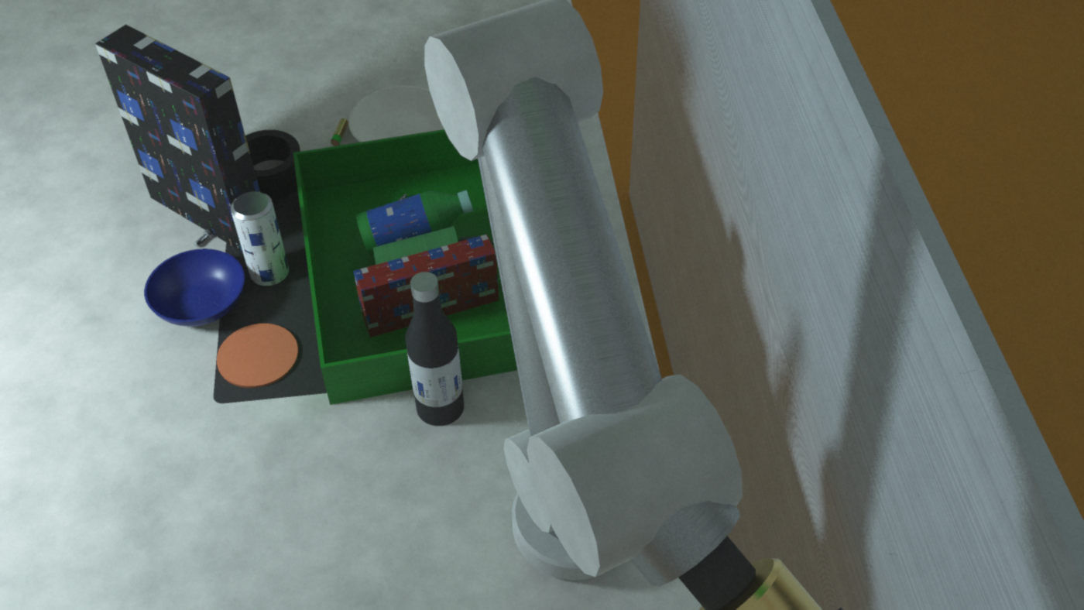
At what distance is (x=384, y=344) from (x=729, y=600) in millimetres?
803

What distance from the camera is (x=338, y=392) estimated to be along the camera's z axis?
1.468m

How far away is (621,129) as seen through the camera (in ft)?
9.130

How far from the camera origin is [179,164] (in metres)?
1.603

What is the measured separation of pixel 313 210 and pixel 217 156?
0.212 meters

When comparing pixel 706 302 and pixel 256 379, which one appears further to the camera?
pixel 706 302

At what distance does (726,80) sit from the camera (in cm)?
164.9

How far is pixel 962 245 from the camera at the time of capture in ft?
8.270

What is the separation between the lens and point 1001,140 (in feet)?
8.990

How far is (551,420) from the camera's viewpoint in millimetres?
1180

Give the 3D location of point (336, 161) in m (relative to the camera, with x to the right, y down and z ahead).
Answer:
(-0.296, -0.207, 1.706)

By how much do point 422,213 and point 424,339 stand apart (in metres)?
0.295

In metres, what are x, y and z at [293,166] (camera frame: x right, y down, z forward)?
(-0.359, -0.201, 1.713)

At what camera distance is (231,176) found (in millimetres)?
1561

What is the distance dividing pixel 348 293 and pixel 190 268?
0.729 ft

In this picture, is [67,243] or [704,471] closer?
[704,471]
